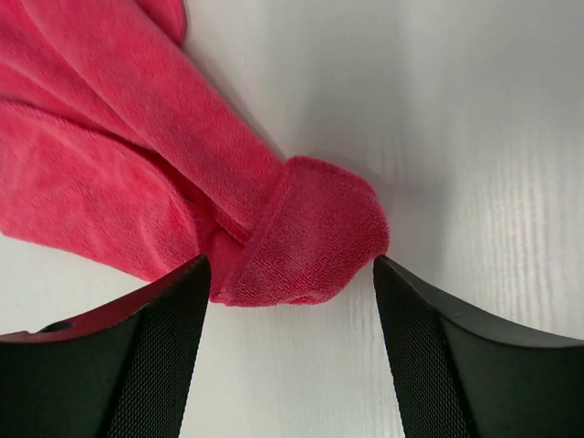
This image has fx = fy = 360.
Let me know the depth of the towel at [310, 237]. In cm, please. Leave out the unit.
16.1
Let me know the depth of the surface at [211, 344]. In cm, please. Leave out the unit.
22.8
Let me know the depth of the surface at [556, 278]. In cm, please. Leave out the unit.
15.1
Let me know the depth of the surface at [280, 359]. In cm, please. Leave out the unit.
21.1
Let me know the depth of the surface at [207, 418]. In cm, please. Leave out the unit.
23.9
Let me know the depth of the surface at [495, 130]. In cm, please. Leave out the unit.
15.0
